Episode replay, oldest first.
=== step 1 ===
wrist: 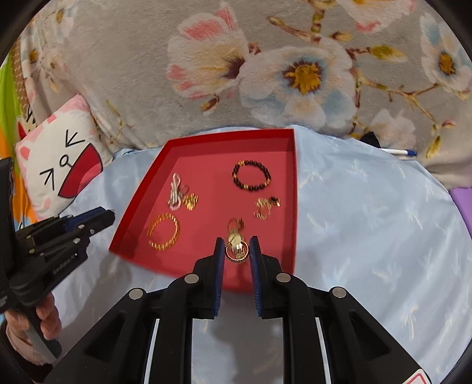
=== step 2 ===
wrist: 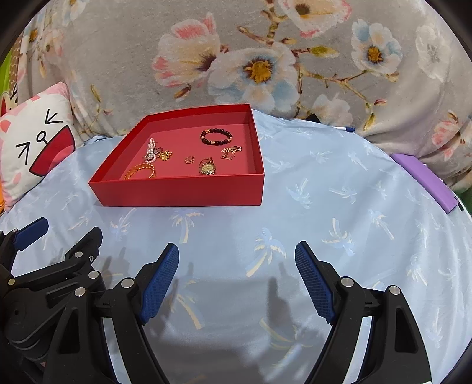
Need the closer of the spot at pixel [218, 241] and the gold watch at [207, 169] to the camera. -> The spot at pixel [218, 241]
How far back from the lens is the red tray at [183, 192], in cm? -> Roughly 20.5 cm
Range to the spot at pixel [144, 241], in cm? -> Roughly 18.3 cm
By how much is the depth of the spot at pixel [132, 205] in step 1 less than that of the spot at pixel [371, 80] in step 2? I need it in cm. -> 4.3 cm
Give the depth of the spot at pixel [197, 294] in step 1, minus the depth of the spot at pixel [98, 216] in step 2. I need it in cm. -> -13.7 cm
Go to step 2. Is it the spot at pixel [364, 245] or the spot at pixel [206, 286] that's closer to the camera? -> The spot at pixel [206, 286]
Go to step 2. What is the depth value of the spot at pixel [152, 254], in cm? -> Roughly 17.0 cm
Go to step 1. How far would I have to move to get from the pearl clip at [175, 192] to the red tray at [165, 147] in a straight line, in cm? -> Roughly 10.2 cm
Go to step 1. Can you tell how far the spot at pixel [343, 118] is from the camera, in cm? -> Roughly 29.2 cm
